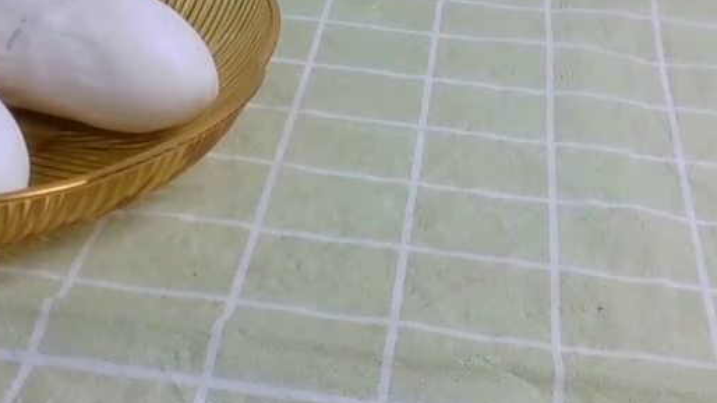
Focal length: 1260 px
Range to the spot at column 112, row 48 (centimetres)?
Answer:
41.5 cm
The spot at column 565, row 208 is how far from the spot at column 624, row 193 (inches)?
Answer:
1.1 in
